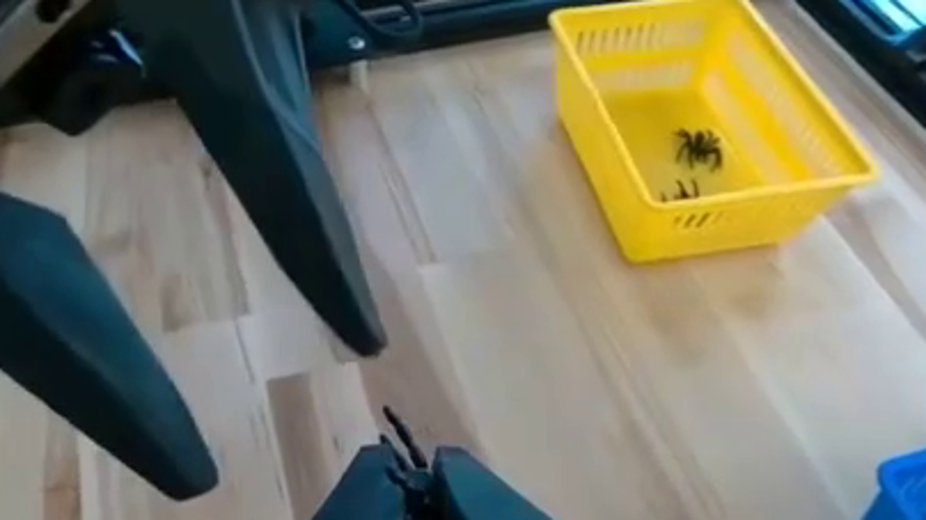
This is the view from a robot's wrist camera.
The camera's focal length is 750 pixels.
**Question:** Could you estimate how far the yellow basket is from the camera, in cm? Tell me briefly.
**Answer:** 37.0 cm, roughly.

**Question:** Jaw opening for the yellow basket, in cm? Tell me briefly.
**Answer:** The yellow basket: about 11.8 cm.

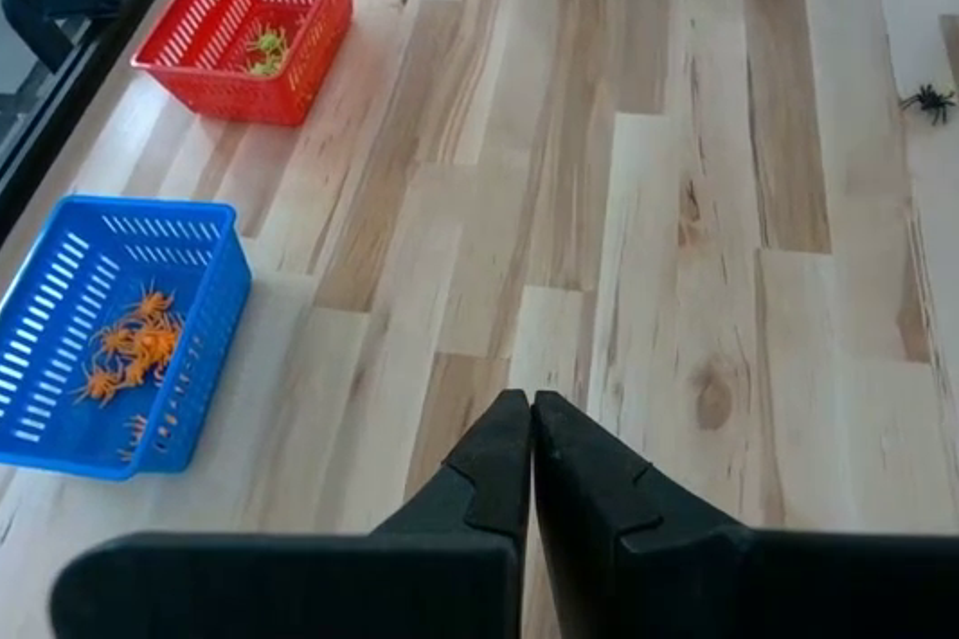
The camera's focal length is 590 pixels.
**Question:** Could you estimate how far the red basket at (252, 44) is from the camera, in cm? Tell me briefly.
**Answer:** 46.5 cm, roughly.

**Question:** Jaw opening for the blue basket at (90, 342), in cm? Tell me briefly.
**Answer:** The blue basket at (90, 342): about 11.8 cm.

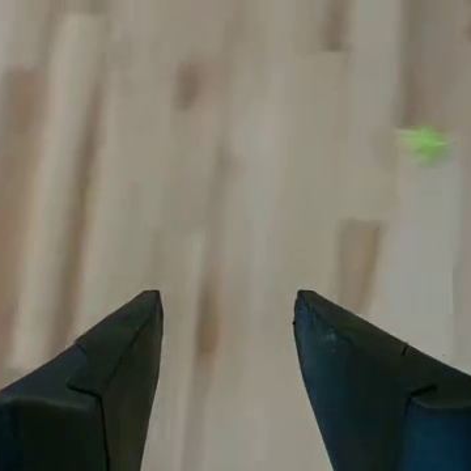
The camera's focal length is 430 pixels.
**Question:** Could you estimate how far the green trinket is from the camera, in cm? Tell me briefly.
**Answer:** 30.4 cm, roughly.

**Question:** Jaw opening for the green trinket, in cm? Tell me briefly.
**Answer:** The green trinket: about 3.2 cm.

